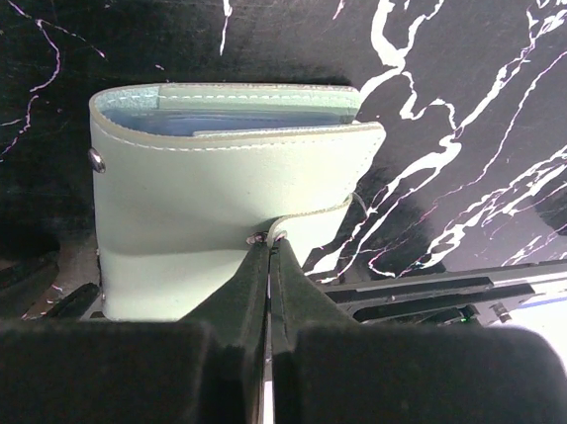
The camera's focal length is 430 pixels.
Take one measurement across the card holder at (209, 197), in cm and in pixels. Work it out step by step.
Physical size ~ 8.5 cm
Edge pixels: (94, 201), (350, 201)
Size in the image = 350 - 94 = 256 px
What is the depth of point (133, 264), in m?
0.15
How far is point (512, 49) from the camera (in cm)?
13.6
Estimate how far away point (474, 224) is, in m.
0.24
